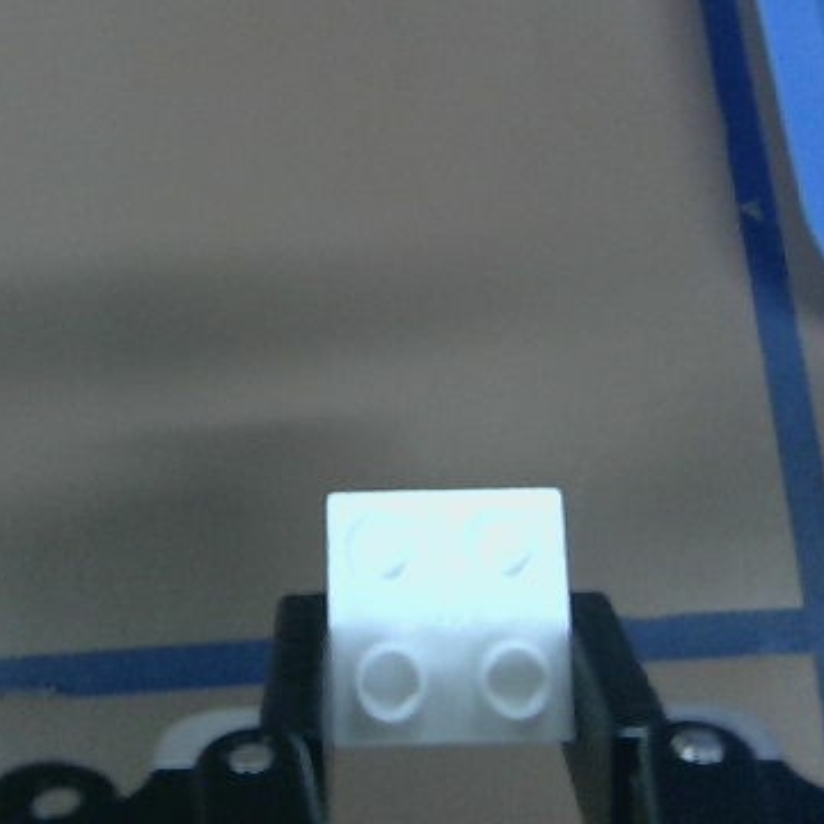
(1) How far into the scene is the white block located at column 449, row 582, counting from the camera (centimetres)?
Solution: about 13.9 cm
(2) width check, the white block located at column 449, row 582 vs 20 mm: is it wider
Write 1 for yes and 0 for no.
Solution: 1
